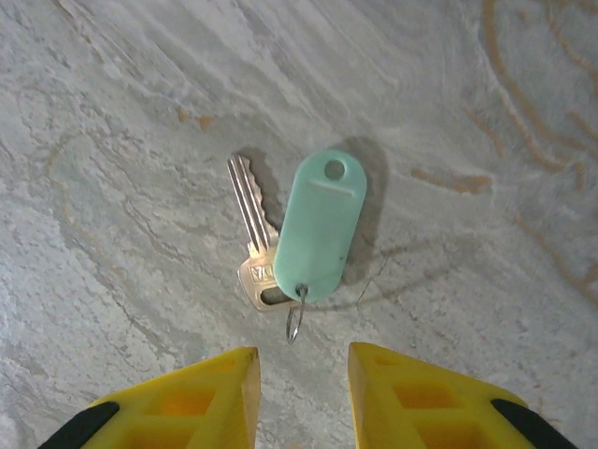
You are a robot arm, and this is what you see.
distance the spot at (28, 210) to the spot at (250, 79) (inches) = 4
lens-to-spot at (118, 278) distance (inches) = 5
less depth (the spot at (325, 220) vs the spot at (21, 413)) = spot at (325, 220)
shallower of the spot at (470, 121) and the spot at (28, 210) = spot at (470, 121)
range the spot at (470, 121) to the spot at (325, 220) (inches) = 2
